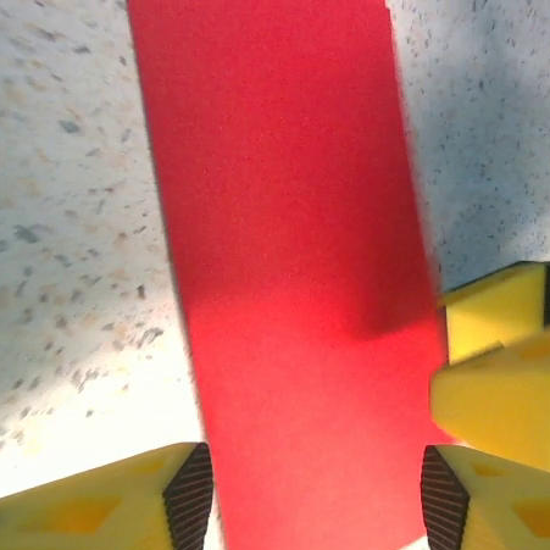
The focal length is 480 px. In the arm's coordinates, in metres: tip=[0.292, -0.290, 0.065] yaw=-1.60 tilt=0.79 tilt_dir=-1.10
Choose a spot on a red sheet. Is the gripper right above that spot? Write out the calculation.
Red sheet: at (273, 96)
Where the gripper would land: (187, 393)
Offset right in the picture ≈ 0.030 m
Offset up in the picture ≈ 0.086 m
Picture right, in the arm's axes = (cos(yaw), sin(yaw)) = (cos(-1.60), sin(-1.60)) = (-0.029, -1.000)
Picture up, in the arm's axes = (-sin(yaw), cos(yaw)) = (1.000, -0.029)
Move = offset right × picture right + offset up × picture up = 0.030 × (-0.029, -1.000) + 0.086 × (1.000, -0.029) = (0.085, -0.032) m
New position = tip + move = (0.292, -0.290) + (0.085, -0.032) = (0.377, -0.322) m
Length of the move = √(0.085² + (-0.032)²) = 0.091 m
Lined up (within 0.02 m)? 0.091 ≥ 0.02, so no
